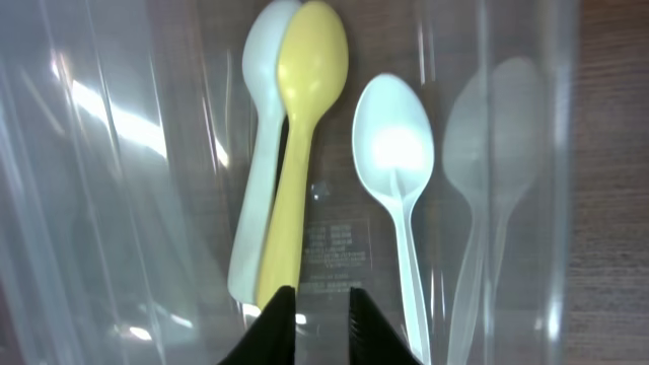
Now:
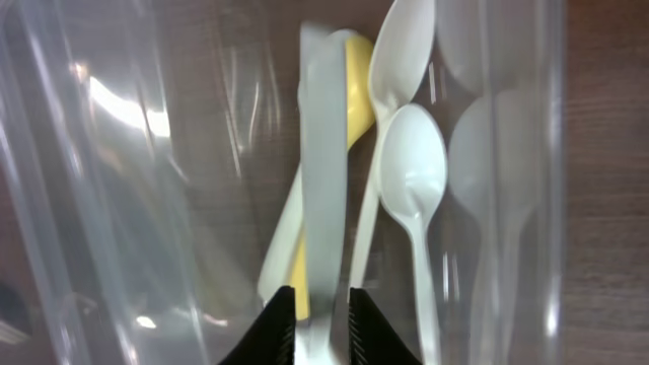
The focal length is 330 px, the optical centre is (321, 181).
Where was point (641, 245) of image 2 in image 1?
out of view
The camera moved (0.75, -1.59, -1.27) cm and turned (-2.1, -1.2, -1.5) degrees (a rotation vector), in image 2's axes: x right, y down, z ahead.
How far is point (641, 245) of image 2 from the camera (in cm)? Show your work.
In image 1: out of view, so can't triangulate
Depth by eye ~ 17.3 cm
